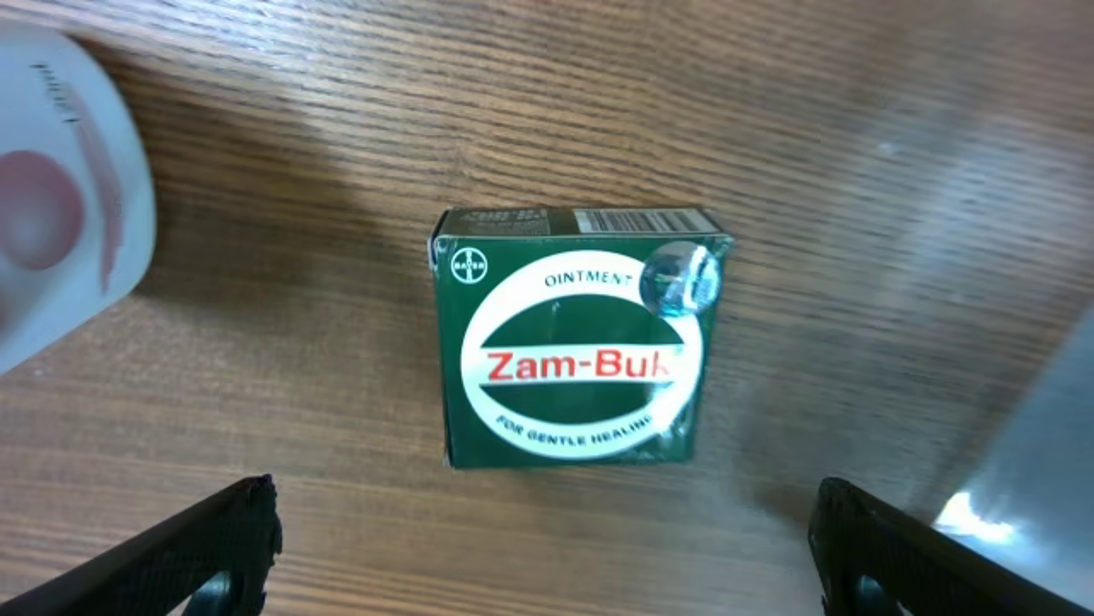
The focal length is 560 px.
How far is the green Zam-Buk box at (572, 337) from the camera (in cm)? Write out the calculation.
Real size ≈ 6.2 cm
Edge pixels: (440, 337), (710, 337)
Apparent size = 710 − 440 = 270 px
Distance from the camera = focal length × real size ÷ apparent size = 560 × 6.2 ÷ 270 = 12.9 cm
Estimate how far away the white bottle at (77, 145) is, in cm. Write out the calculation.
Real size ≈ 6.1 cm
Edge pixels: (77, 45), (77, 325)
Apparent size = 325 − 45 = 280 px
Distance from the camera = focal length × real size ÷ apparent size = 560 × 6.1 ÷ 280 = 12.2 cm
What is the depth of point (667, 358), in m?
0.130
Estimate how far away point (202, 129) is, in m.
0.132
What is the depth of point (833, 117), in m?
0.135
